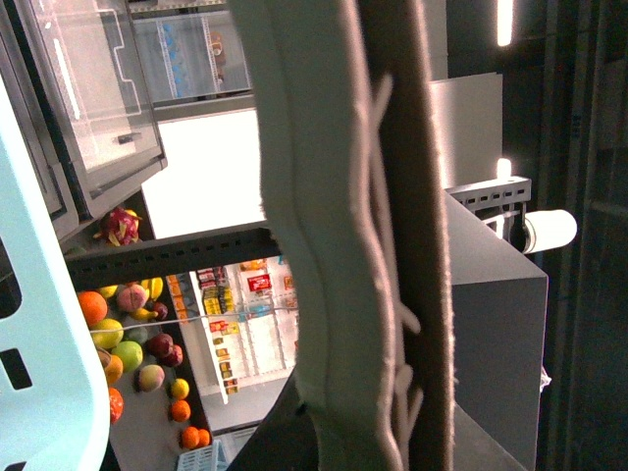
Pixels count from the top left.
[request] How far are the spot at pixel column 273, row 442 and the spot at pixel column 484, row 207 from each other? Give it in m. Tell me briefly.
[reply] approx 0.731m
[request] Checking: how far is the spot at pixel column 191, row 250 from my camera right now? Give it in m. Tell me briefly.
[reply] About 0.630m from the camera.
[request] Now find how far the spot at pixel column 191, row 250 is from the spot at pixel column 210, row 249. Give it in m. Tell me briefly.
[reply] Estimated: 0.029m.
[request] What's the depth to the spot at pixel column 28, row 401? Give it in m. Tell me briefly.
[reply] 0.200m, roughly.
